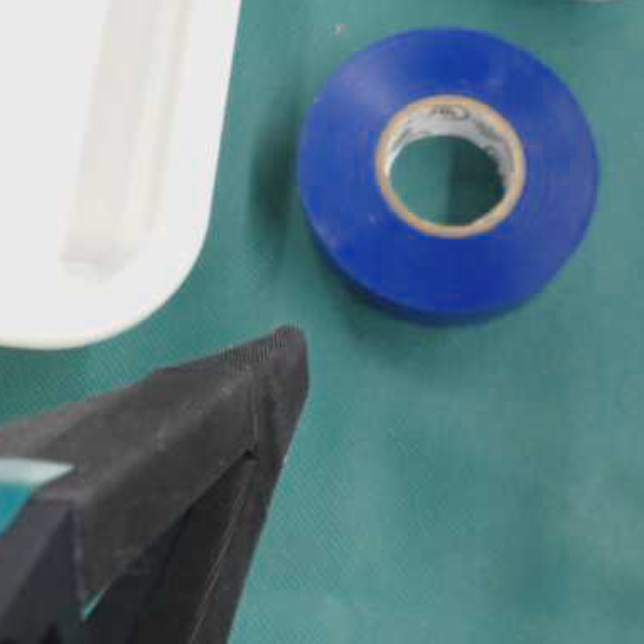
A grasp on the blue tape roll seen at (415, 85) requires a jaw opening of about 7.4 centimeters.
The Euclidean distance from the green cloth seen at (486, 509) to the blue tape roll seen at (415, 85) measures 10.7 centimeters.
